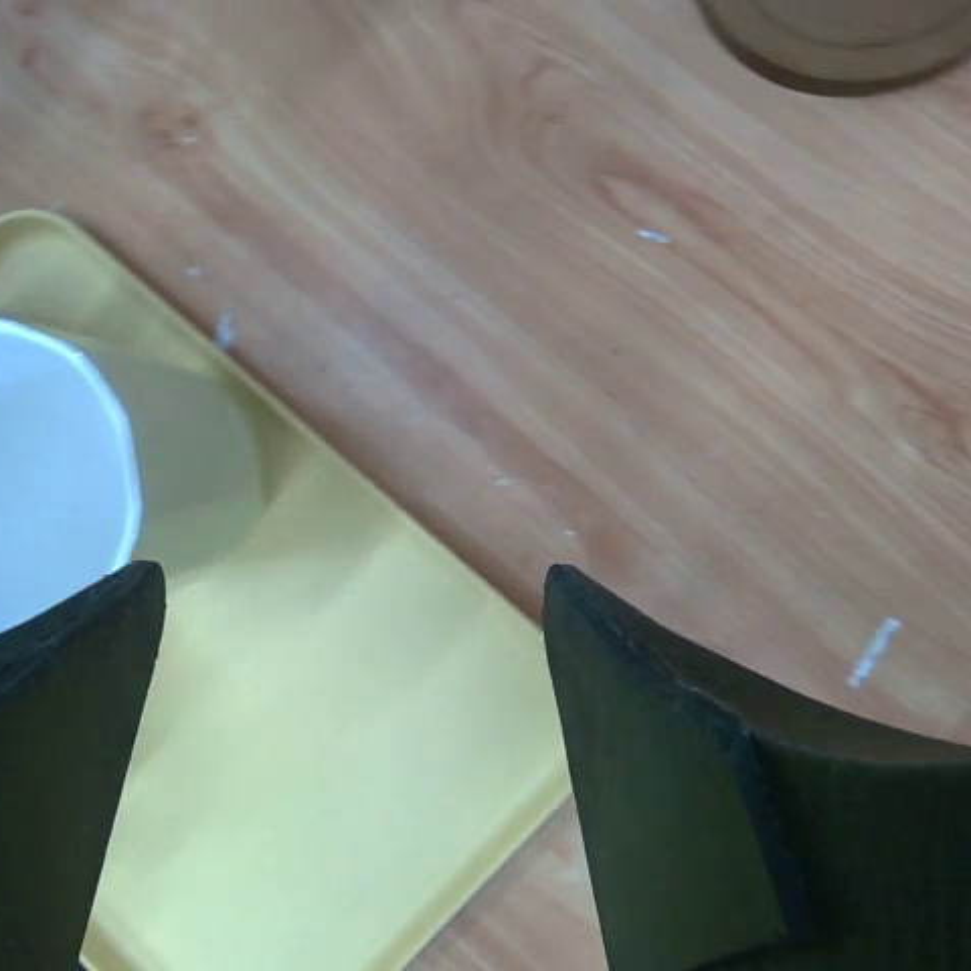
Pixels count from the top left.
<question>How far should I advance the hand so its fingertips are level with the tan woven round coaster at (816, 45)?
A: 18 cm
B: 28 cm
C: 7 cm
D: 12 cm</question>
<answer>A</answer>
<question>By how much, and which way, is the tan woven round coaster at (816, 45) off to the side of the gripper?
A: 14 cm left
B: 14 cm right</question>
<answer>B</answer>
